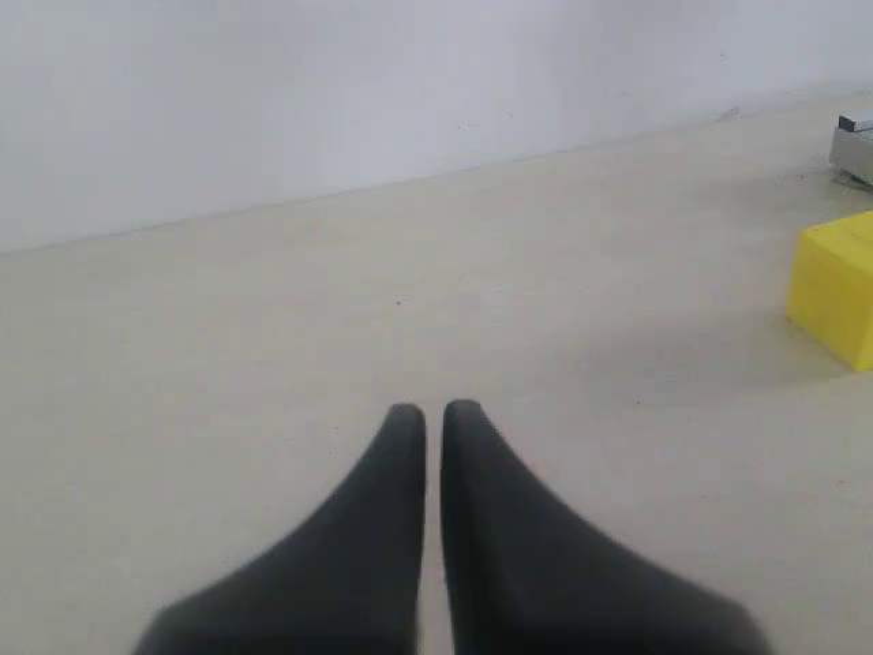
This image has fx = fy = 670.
- Which direction and how far sideways to align the fingertips with the cube?
- 21 cm to the right
- Along the approach axis only, how far from the fingertips to the cube?
- 24 cm
